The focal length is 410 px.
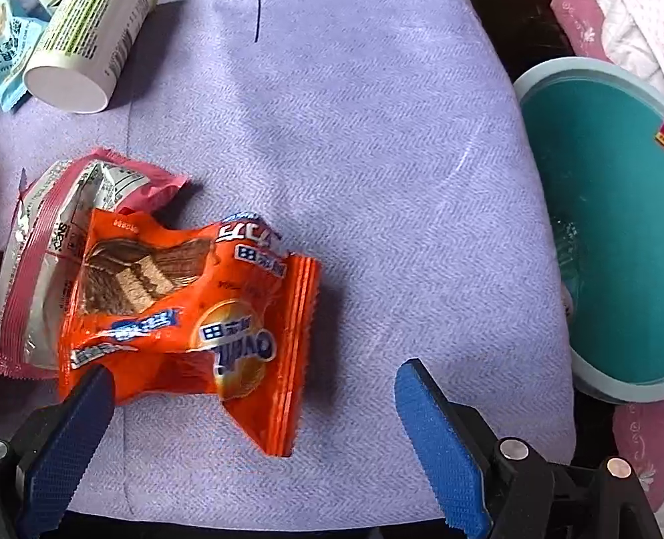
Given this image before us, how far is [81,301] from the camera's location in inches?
4.46

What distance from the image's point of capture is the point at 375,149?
0.540 feet

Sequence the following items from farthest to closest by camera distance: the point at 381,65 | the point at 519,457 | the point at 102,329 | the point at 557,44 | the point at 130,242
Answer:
the point at 557,44
the point at 381,65
the point at 130,242
the point at 102,329
the point at 519,457

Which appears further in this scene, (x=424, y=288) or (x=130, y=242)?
(x=424, y=288)

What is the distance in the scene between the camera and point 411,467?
13.7 centimetres

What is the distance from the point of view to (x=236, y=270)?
11.6 cm

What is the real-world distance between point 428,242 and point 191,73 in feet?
0.462

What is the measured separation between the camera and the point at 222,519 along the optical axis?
0.443ft

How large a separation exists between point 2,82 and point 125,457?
0.800 feet

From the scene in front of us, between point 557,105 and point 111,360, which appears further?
point 557,105

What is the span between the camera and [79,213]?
14.1 centimetres

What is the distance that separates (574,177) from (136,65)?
1.199ft

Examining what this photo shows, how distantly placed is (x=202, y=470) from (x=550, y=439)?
0.447 feet

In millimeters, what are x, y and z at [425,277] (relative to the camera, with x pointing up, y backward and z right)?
(-3, -153, 36)

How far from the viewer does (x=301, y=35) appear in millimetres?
182

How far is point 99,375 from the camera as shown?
0.093m

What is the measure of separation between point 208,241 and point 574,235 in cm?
33.7

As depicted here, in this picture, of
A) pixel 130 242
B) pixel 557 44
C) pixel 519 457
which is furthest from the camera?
pixel 557 44

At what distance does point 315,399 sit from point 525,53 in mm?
932

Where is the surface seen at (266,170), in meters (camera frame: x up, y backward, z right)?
(0.041, -0.164, -0.027)

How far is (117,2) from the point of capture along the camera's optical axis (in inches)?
6.07

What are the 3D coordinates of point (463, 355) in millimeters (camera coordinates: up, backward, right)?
(-32, -145, 50)

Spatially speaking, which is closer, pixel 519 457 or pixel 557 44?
pixel 519 457
